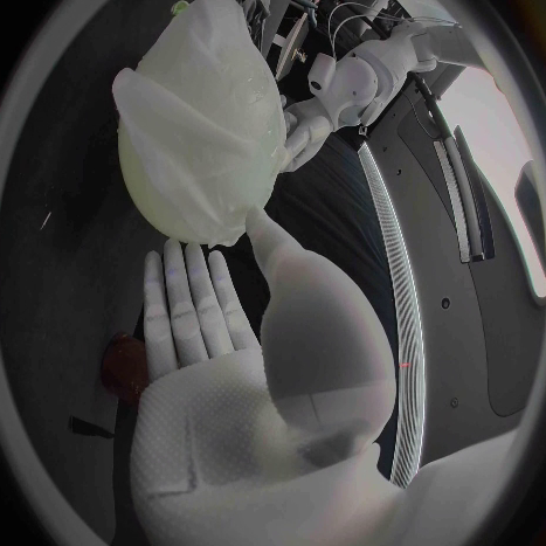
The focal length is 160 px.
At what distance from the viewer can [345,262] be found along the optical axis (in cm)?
103.9

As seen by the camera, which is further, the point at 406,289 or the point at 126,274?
the point at 406,289

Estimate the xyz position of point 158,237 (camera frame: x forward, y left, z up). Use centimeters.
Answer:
(23.4, 20.4, 5.1)

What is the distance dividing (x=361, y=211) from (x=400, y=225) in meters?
0.470

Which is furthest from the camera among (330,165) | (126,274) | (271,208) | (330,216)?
(330,165)

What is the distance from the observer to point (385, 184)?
1.594 metres

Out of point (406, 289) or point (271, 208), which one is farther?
point (406, 289)

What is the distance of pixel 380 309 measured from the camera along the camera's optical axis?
43.25 inches

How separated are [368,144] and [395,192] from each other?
1.016 meters

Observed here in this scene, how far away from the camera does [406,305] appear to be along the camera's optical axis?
111.9 cm

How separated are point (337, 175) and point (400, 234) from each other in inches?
32.46

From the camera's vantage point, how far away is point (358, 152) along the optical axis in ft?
6.977

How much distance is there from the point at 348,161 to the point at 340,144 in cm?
32.3

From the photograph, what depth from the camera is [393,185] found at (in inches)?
58.36

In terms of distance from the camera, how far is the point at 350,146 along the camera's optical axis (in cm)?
203.8

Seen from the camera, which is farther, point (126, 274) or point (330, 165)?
point (330, 165)

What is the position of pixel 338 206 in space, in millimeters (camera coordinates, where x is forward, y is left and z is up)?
(1211, -546, 444)

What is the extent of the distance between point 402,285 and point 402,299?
0.109m

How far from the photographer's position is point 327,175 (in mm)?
1302

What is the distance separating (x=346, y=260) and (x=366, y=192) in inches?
44.85

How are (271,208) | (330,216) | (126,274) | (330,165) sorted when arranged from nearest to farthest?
(126,274)
(271,208)
(330,216)
(330,165)

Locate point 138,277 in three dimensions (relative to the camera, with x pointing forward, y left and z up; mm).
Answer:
(202, 220, -5)

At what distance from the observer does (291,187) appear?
3.285 feet
